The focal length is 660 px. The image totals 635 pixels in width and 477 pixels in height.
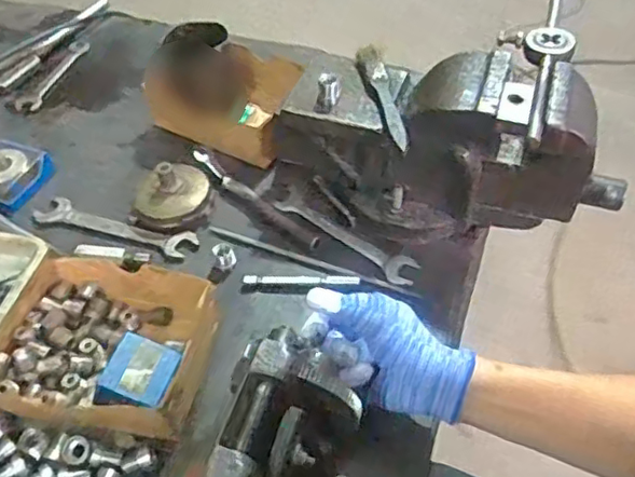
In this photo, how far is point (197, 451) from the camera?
514 millimetres

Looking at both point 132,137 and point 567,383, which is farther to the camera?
point 132,137

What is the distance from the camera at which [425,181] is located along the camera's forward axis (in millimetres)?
630

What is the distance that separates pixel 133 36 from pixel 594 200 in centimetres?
64.7

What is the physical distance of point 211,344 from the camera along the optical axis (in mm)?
568

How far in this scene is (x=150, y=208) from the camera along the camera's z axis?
2.194ft

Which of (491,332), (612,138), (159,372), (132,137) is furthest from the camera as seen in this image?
(612,138)

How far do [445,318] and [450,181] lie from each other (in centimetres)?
13.1

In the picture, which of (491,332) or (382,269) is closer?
(382,269)

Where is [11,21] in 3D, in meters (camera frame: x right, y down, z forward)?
(-0.440, -0.312, 0.976)

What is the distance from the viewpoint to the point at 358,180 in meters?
0.66

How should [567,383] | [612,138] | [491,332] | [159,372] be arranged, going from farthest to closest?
[612,138]
[491,332]
[159,372]
[567,383]

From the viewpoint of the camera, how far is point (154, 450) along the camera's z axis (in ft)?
1.71

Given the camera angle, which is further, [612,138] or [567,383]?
[612,138]

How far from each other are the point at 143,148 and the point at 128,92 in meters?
0.10

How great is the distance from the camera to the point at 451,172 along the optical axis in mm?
615

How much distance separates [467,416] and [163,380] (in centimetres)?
24.3

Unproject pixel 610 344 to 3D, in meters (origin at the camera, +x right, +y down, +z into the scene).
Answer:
(0.579, 0.210, 1.280)

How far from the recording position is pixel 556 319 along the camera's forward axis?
1.30 m

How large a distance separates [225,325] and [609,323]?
3.189ft

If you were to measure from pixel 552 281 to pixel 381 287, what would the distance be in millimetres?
836

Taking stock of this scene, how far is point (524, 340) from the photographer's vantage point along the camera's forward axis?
50.32 inches

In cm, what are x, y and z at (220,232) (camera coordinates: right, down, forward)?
(-9.8, -0.6, 67.4)
